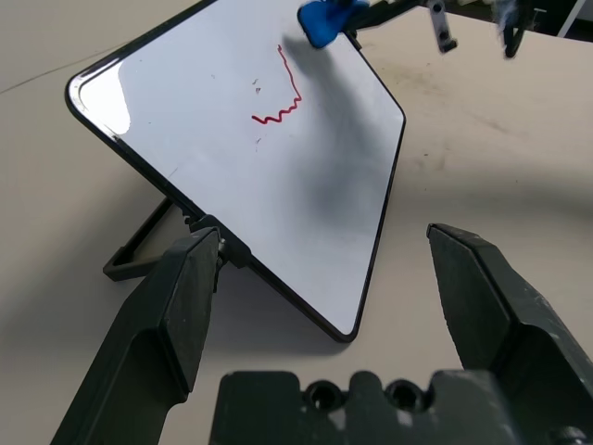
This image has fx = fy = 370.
**Which object lies further away from the lens, the black stand @ x=131, y=269 or the point at x=485, y=167?**
The point at x=485, y=167 is further.

**Which object lies further away from the lens, the point at x=293, y=270 or the point at x=117, y=218?**
The point at x=117, y=218 is further.

**Which object lies further away from the lens, the point at x=381, y=329 or the point at x=306, y=118?**
The point at x=306, y=118 is further.

**Which object lies further away from the lens, the point at x=48, y=200 or the point at x=364, y=402?**
The point at x=48, y=200 is further.

